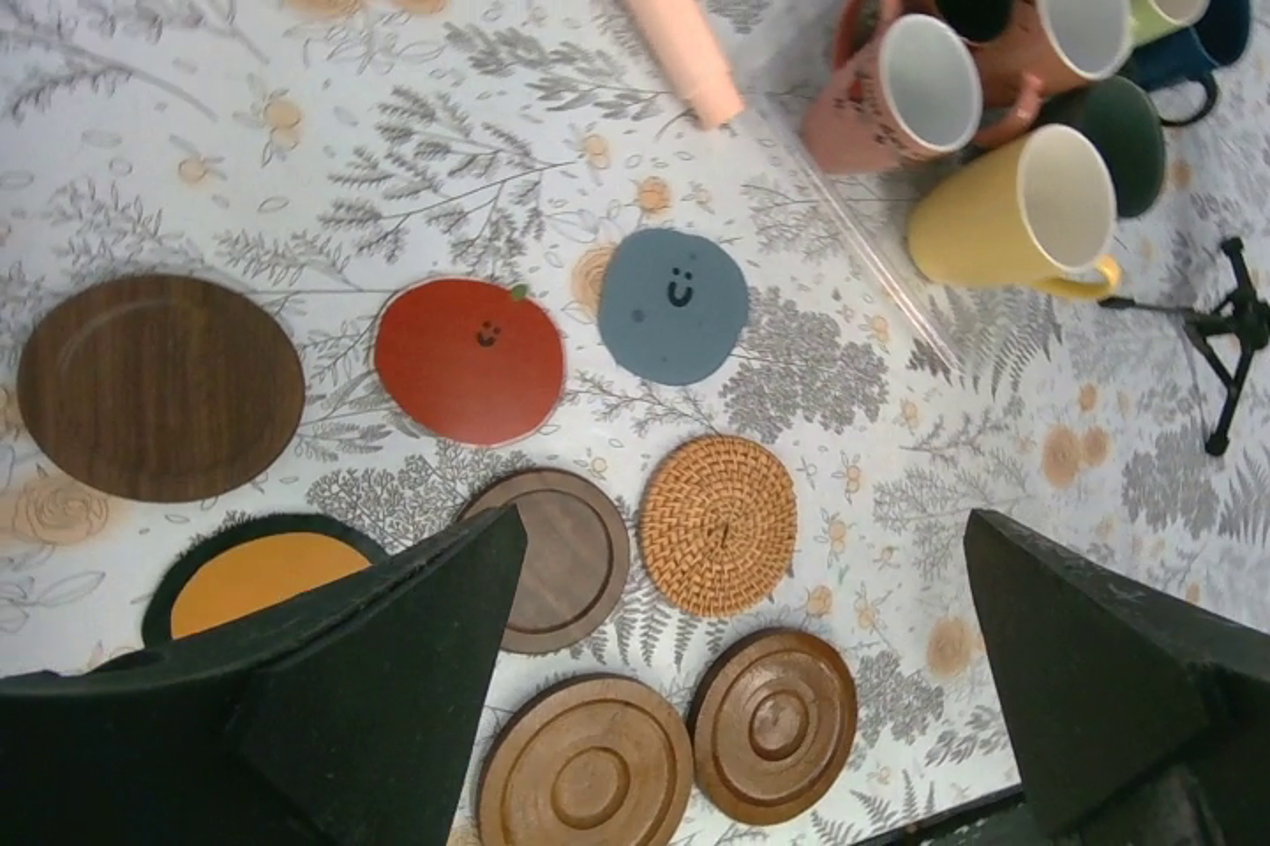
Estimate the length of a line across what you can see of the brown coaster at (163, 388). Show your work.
Real size ≈ 8.8 cm
Edges: (161, 275), (161, 501)
Apparent size = 501 - 275 = 226 px
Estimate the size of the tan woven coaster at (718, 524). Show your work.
Real size ≈ 9.9 cm
Edges: (718, 436), (718, 615)
Apparent size = 615 - 436 = 179 px
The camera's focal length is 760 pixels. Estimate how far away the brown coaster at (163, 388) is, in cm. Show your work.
Distance from the camera = focal length * real size / apparent size = 760 * 8.8 / 226 = 29.6 cm
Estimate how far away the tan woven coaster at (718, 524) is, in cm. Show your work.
Distance from the camera = focal length * real size / apparent size = 760 * 9.9 / 179 = 42.0 cm
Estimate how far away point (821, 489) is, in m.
0.46
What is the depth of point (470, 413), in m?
0.35
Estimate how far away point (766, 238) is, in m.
0.44
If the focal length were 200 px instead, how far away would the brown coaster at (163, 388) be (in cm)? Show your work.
Distance from the camera = focal length * real size / apparent size = 200 * 8.8 / 226 = 7.8 cm
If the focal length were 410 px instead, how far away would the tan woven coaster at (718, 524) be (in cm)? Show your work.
Distance from the camera = focal length * real size / apparent size = 410 * 9.9 / 179 = 22.7 cm
